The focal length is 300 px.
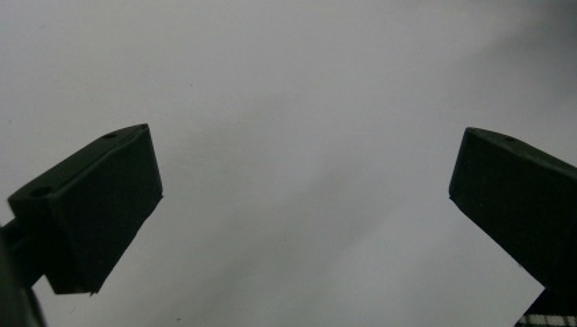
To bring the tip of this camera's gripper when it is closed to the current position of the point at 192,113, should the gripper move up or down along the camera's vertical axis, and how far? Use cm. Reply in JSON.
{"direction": "up", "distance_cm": 2.9}

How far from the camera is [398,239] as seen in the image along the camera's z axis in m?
0.166

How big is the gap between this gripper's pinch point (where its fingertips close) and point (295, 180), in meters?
0.074

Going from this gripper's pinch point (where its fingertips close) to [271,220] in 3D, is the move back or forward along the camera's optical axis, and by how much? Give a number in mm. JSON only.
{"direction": "forward", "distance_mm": 60}

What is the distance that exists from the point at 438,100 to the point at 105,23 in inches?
10.68

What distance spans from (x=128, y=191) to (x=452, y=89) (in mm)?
233

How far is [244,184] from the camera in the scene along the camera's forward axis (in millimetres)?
177

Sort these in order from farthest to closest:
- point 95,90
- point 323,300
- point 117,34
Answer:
1. point 117,34
2. point 95,90
3. point 323,300

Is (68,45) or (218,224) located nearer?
(218,224)

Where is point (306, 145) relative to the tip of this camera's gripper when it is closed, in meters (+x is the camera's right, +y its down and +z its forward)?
(0.007, -0.007, 0.085)

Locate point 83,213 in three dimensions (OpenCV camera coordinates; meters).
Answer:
(-0.043, 0.010, 0.061)

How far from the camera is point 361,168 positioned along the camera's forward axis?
0.187m

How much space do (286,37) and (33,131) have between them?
191 millimetres

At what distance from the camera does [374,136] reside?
19.9 cm

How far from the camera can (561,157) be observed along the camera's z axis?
0.199 meters

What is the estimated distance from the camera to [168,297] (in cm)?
14.5

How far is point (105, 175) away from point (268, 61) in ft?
0.601

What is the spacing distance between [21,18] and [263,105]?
8.38 inches

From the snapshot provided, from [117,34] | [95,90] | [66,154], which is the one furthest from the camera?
[117,34]

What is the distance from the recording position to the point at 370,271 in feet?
0.515

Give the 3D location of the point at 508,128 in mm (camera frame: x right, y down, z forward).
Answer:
(157, -25, 209)

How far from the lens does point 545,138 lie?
0.207 metres

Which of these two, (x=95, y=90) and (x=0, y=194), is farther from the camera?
(x=95, y=90)

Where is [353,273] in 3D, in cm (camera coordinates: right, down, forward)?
(3.4, 5.8, 15.6)

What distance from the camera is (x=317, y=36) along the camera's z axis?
0.809 ft

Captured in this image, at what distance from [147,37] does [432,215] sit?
24.5cm

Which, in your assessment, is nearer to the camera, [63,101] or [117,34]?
[63,101]
